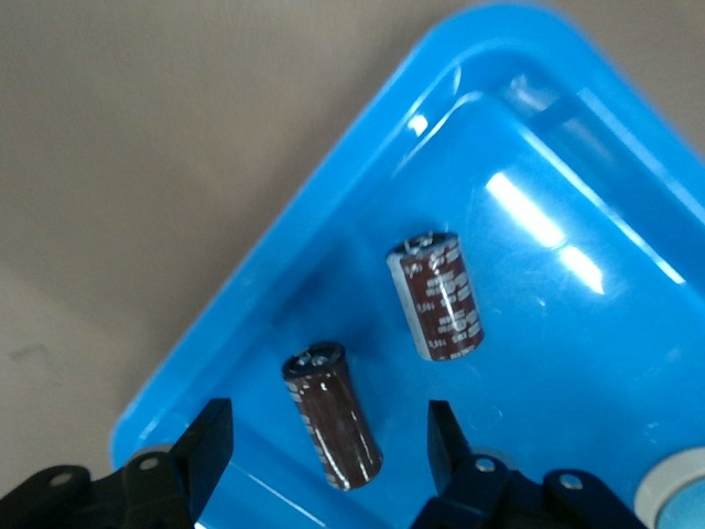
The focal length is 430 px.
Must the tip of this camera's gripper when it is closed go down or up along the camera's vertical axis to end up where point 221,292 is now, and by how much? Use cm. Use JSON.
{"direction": "up", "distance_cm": 5.3}

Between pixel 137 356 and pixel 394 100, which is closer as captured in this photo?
pixel 394 100

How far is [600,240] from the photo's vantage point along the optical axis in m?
0.181

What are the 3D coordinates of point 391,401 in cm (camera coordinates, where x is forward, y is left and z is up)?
(21.0, -1.8, -6.5)

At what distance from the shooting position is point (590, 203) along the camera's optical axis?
0.581 feet

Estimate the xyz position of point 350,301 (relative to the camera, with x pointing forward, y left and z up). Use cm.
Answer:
(19.4, 0.2, -1.5)

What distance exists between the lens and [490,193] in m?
0.177

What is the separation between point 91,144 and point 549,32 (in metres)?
0.182

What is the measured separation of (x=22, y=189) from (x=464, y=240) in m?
0.197

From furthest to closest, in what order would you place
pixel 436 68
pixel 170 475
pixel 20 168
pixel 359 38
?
1. pixel 20 168
2. pixel 359 38
3. pixel 436 68
4. pixel 170 475

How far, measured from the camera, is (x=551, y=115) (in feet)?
0.514

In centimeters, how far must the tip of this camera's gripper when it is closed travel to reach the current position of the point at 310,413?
2.1

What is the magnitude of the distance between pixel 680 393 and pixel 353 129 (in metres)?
0.197

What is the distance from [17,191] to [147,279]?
0.067m

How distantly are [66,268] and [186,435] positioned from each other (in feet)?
0.398

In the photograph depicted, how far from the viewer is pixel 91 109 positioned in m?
0.178

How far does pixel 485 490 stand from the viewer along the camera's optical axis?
0.327 feet

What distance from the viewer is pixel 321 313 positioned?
197 mm

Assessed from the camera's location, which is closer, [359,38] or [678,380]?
[359,38]

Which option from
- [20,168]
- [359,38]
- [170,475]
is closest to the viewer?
[170,475]

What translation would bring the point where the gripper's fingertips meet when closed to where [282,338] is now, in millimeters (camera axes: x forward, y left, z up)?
(37, 24, 29)

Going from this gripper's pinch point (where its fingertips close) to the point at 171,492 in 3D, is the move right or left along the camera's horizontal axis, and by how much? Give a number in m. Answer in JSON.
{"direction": "left", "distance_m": 0.032}

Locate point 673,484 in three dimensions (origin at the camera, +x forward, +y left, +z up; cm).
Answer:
(20.6, -15.4, -10.5)

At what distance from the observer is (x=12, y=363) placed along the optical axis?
215 millimetres

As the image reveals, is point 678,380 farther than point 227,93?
Yes

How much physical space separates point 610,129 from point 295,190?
0.120 meters

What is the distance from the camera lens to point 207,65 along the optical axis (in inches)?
6.72
